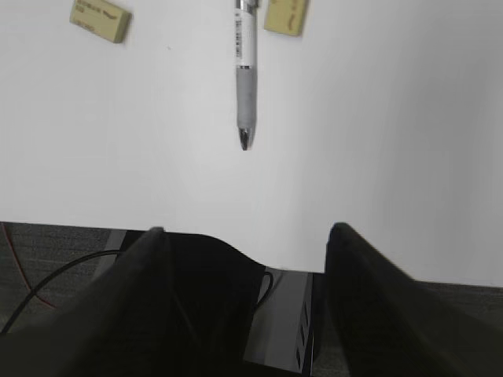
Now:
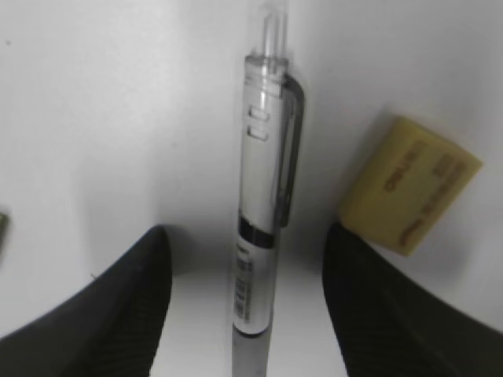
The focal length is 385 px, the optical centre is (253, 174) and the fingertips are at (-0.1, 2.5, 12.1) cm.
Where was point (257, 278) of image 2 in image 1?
[245, 30]
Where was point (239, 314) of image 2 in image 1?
[237, 55]
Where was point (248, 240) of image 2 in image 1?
[239, 8]
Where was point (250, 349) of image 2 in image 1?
[244, 77]
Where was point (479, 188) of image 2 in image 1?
out of view
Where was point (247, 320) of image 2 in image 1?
[241, 57]
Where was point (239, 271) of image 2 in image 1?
[235, 28]
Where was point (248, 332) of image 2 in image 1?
[242, 65]
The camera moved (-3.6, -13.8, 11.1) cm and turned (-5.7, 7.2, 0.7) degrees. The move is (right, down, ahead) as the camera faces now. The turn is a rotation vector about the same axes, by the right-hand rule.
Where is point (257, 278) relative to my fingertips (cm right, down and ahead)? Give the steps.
Match in image 1: (245, 30)
Lens distortion: small
Without the rotation = (245, 30) rotated by (5.7, -7.2, -0.7) degrees = (193, -17)
Parallax in y = -17 - 278 = -295 px
Pixels from centre = -17 - 174 = -191 px
Depth = (focal length * move down - pixels from centre * move ahead) / parallax = (385 * (-13.8) - (-191) * 11.1) / (-295) = (-5313 - (-2120.1)) / (-295) = -3192.9 / (-295) = 10.8 cm
Right of the camera = (x - centre x) * depth / focal length = (257 - 253) * 10.8 / 385 = 0.1 cm
Down from the camera = (y - centre y) * depth / focal length = (278 - 174) * 10.8 / 385 = 2.9 cm
From the fingertips = (right, down, depth) - fingertips = (0.1, 2.9, 10.8) - (-0.1, 2.5, 12.1) = (0.2, 0.4, -1.3) cm
Between the fingers? yes
